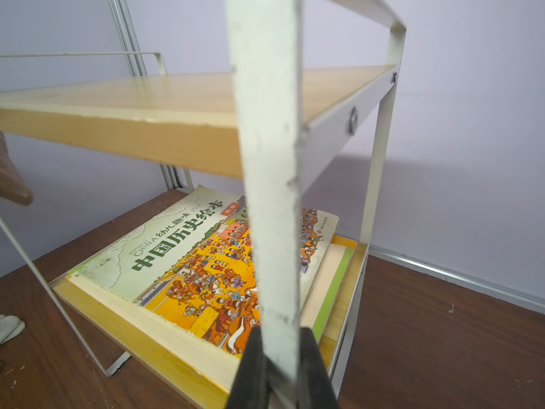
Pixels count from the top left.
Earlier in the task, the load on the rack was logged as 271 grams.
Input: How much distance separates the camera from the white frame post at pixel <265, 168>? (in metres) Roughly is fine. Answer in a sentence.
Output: The camera depth at the white frame post at pixel <265, 168> is 0.05 m.
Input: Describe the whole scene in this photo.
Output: A small two-level rack with a white metal frame and wooden shelves stands on a dark wood-look floor near a pale wall. Illustrated books with Chinese writing lie on the lower shelf, and the upper shelf looks empty. Dark gripper tips show at the bottom edge of the view.
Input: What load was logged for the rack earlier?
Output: The logged load was 271 grams.
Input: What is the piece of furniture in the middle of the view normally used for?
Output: It is normally used for storing or displaying things.
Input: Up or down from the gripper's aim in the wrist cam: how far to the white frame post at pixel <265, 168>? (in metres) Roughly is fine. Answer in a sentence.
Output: Viewed through the wrist-mounted camera, the white frame post at pixel <265, 168> is displaced vertically from the gripper's boresight by 0.07 m up.
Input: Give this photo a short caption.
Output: Colorful books on a small shelf rack
